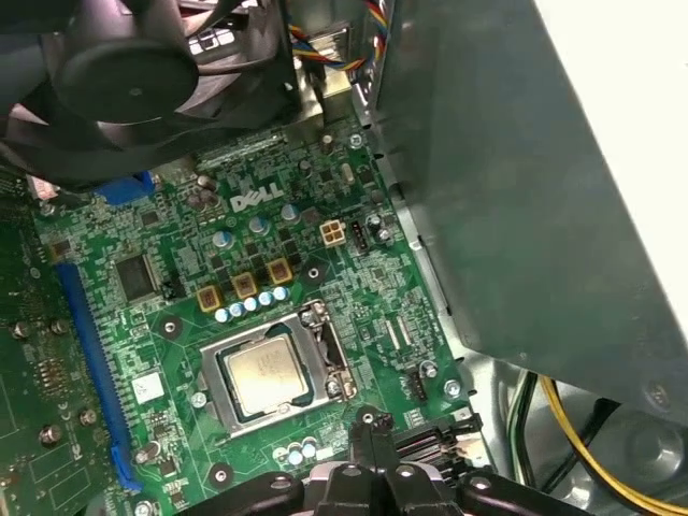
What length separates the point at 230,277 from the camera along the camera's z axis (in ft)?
0.69

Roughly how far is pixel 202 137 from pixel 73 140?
0.04m

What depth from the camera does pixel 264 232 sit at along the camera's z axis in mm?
212

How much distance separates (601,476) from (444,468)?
0.06 meters

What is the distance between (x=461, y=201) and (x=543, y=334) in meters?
0.05

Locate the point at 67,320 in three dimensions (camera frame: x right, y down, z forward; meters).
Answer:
(-0.124, 0.026, 0.191)

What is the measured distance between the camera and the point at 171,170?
0.687 feet

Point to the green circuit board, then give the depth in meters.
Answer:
(162, 344), 0.207 meters

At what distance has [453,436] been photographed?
0.631ft

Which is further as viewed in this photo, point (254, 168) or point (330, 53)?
point (254, 168)

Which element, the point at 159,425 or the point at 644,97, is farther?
the point at 159,425

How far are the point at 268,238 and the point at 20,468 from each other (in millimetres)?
129

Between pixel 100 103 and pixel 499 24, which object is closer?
pixel 499 24

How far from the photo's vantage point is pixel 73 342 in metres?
0.19

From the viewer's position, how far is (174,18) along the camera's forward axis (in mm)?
117

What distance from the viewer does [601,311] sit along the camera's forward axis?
90mm

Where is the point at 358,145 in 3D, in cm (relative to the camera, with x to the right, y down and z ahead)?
(0.8, -6.0, 21.7)

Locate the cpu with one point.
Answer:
(263, 374)

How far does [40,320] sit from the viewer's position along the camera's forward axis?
174 millimetres
